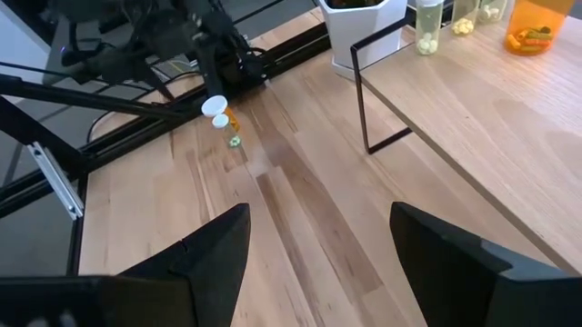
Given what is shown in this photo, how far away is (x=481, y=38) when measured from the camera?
11.87 inches

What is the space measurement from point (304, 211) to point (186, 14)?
11.32 inches

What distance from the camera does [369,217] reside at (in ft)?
1.245

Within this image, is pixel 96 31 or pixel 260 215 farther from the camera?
pixel 96 31

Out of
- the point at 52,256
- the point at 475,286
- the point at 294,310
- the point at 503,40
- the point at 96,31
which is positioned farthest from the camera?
the point at 96,31

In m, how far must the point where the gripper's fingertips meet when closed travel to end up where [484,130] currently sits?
0.198

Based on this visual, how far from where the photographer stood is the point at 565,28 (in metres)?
0.280

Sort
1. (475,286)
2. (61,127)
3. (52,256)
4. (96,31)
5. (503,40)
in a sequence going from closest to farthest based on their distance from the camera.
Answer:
(475,286)
(503,40)
(52,256)
(61,127)
(96,31)

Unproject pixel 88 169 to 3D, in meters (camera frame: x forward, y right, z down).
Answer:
(0.589, -0.420, 0.012)

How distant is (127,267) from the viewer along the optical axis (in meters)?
0.433

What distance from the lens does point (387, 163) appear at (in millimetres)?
420

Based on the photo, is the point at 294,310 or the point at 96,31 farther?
the point at 96,31

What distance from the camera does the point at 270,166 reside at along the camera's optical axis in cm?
47.4

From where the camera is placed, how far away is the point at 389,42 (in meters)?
0.479

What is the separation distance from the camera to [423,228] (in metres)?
0.082

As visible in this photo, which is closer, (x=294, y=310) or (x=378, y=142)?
(x=294, y=310)

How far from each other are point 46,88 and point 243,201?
1.208 ft

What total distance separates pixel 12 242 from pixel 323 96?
627 millimetres

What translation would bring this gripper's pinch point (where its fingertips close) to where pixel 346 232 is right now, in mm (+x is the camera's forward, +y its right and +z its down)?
(267, 53, 69)

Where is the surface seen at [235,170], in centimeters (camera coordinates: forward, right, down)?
(48.9, -10.1, 1.2)

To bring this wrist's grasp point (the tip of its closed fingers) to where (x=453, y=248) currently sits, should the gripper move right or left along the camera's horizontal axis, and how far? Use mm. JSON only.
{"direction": "right", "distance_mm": 27}

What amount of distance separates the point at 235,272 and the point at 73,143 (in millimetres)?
654

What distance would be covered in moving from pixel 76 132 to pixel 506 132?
28.64 inches

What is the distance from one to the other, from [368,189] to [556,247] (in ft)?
0.767

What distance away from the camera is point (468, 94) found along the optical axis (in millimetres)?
265

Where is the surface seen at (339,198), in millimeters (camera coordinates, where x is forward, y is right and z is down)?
(407, 59, 49)

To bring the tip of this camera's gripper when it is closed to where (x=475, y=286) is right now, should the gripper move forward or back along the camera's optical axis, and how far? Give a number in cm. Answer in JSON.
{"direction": "back", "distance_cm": 4.6}
